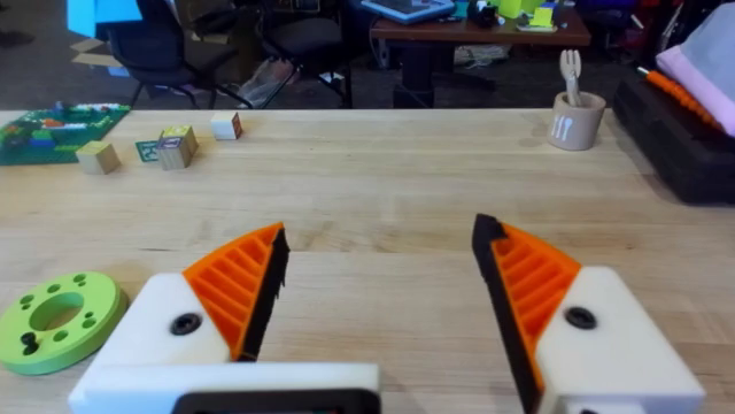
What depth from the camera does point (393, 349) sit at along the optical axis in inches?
12.34

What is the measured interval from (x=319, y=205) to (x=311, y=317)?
0.436ft

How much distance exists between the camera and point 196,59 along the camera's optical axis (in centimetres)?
181.2

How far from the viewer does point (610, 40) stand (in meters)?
2.788

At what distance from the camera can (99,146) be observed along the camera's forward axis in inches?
18.63

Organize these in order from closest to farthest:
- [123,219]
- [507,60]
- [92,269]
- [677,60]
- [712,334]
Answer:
[712,334]
[92,269]
[123,219]
[677,60]
[507,60]

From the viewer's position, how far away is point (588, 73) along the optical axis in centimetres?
251.8

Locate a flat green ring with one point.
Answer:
[57,316]

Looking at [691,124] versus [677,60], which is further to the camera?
[677,60]

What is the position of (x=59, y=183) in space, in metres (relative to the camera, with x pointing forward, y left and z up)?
(0.463, 0.346, 0.019)

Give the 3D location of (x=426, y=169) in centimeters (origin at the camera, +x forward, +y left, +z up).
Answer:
(47.8, -6.1, 3.6)

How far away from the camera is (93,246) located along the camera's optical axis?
1.282ft

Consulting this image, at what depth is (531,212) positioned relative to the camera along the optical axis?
1.395 feet

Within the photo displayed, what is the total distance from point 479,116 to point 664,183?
0.226m

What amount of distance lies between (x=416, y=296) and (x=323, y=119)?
302 millimetres

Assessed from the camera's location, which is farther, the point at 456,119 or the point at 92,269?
the point at 456,119

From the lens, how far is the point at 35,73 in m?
2.542

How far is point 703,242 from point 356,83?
2.317 m
